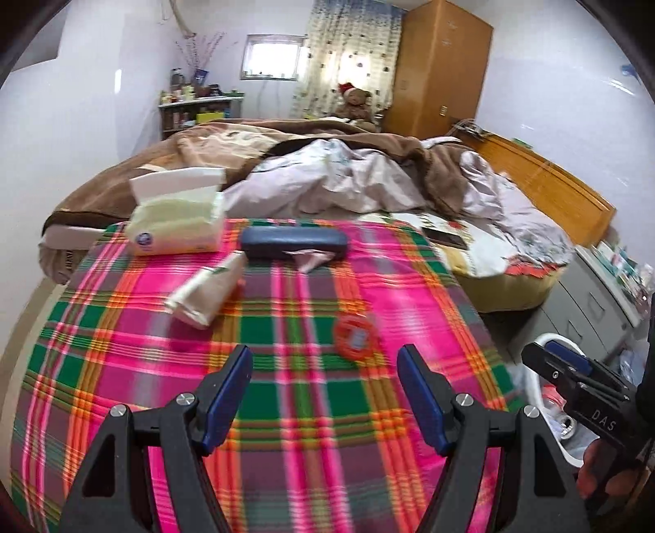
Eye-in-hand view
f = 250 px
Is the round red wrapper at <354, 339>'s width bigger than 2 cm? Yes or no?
yes

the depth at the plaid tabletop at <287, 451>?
It's about 15.8 cm away.

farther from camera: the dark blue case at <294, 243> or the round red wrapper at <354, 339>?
Probably the dark blue case.

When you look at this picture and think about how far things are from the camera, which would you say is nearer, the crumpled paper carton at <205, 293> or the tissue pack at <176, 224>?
The crumpled paper carton.

